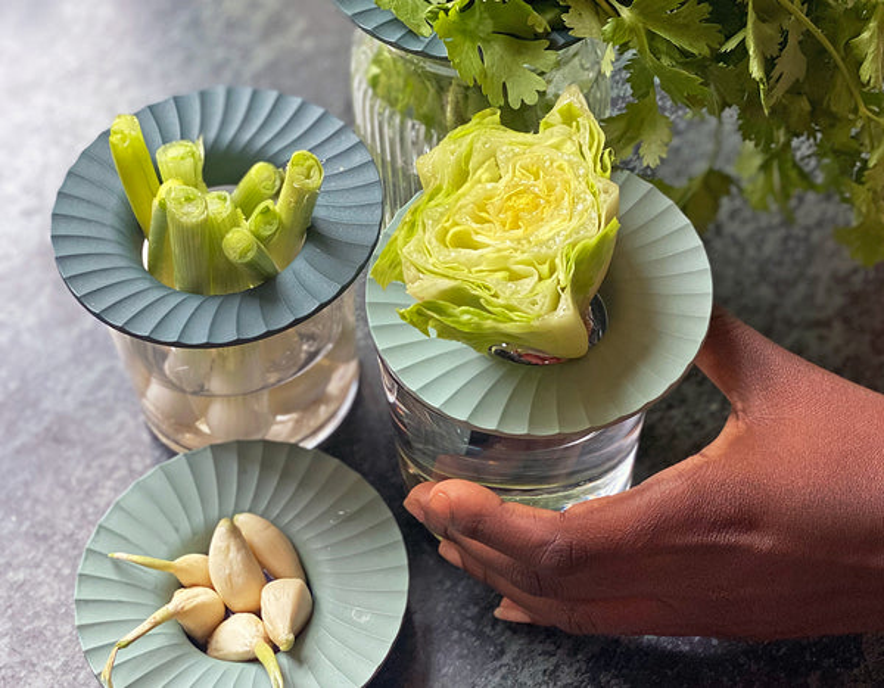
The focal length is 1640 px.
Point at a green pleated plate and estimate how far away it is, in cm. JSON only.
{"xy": [607, 369], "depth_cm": 56.8}
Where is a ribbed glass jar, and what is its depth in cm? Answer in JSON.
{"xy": [442, 103], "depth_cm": 64.3}
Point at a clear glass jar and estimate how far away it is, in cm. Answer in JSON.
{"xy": [511, 455], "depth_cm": 60.0}
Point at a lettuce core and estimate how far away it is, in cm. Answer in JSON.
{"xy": [510, 232], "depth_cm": 55.0}
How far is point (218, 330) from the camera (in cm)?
58.0
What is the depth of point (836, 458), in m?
0.589
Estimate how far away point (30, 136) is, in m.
0.783
